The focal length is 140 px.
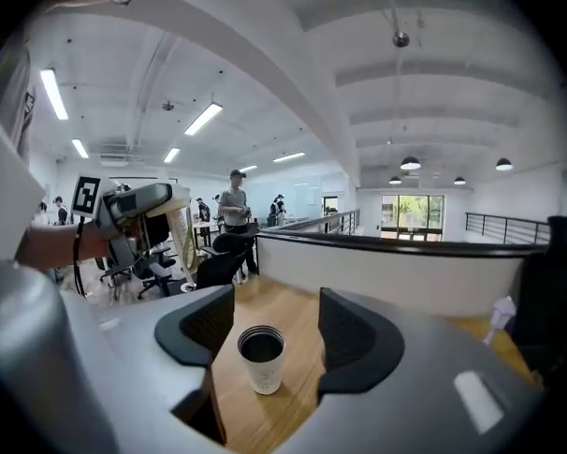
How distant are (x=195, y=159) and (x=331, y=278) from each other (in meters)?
6.98

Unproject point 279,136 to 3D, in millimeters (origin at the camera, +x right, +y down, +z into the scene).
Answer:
(-134, -3242, 4509)

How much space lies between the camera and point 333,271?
0.59m

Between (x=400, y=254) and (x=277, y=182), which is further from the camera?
(x=277, y=182)

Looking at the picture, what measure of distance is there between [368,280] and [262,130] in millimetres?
4999

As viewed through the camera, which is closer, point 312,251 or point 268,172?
point 312,251

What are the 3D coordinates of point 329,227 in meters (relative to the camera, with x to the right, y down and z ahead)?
(0.717, 0.002, 2.135)

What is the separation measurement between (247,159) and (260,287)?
6817 millimetres

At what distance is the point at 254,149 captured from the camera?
5429mm

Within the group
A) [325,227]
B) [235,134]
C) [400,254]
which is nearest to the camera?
[400,254]

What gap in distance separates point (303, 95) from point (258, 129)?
12.096ft

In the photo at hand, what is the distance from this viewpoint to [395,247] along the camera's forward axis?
45.7 cm

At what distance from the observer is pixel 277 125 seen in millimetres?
3843

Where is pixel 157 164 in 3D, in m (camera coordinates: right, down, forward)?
(-4.801, -2.375, 3.998)

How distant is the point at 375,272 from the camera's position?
0.49 metres

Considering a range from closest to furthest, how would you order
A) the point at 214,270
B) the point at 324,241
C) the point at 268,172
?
the point at 324,241 < the point at 214,270 < the point at 268,172

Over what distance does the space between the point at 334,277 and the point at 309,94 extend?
5.335 ft

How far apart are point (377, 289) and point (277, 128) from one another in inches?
194.30

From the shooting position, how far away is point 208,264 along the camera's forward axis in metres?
0.73

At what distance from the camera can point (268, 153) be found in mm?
5880

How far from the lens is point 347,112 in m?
3.02

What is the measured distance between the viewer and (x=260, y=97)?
2.55 meters

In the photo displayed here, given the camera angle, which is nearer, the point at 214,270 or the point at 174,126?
the point at 214,270
